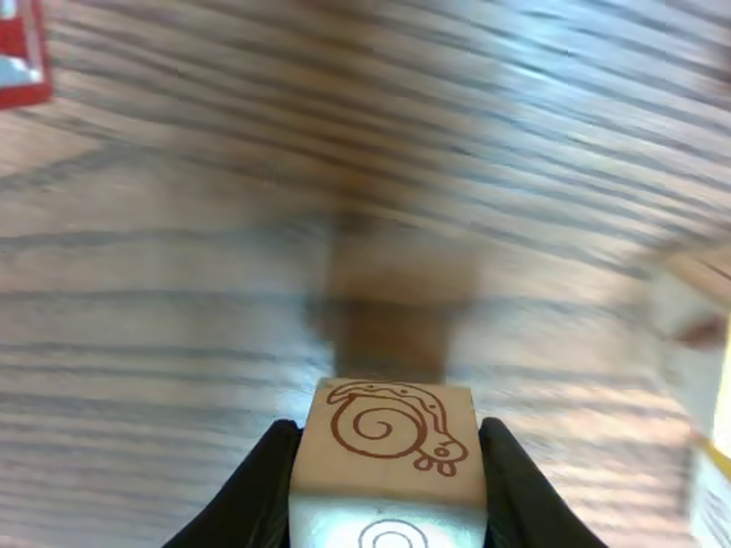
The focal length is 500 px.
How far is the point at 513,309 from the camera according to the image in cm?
11.0

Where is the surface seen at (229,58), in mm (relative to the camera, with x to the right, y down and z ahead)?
(-25, -40, 91)

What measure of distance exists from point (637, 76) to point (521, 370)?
66 mm

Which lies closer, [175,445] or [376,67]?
[376,67]

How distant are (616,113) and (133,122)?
93 millimetres

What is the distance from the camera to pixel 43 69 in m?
0.091

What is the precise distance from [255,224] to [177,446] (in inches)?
2.56

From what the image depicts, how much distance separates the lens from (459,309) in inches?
4.33

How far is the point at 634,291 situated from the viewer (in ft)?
0.351

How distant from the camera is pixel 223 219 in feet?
0.339

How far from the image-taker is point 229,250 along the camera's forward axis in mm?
106

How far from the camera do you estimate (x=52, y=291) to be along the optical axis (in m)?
0.111

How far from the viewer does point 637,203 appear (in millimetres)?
100

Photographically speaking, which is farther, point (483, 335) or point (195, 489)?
point (195, 489)

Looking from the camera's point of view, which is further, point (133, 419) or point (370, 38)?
point (133, 419)

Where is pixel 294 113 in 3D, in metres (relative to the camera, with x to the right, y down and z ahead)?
(-0.013, -0.031, 0.095)

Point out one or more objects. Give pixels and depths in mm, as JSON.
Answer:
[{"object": "whitish cube", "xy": [384, 439], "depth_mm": 83}]

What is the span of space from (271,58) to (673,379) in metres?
0.102
